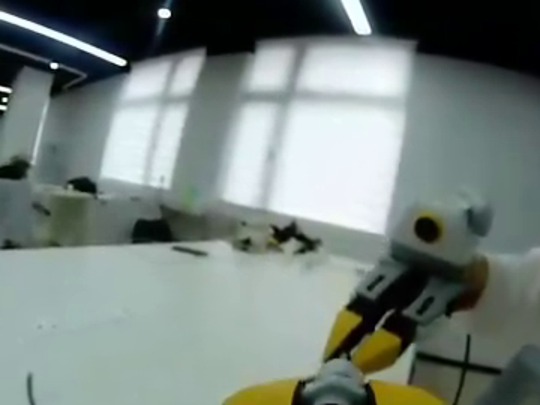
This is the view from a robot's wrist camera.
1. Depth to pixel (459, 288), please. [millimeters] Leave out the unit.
232
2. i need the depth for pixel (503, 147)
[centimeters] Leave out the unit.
197.0
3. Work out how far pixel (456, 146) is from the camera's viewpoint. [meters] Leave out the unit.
2.148
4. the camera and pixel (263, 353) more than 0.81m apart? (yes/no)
No.
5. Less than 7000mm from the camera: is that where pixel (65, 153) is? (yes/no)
Yes.
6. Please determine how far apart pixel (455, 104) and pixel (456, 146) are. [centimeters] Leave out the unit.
36.6
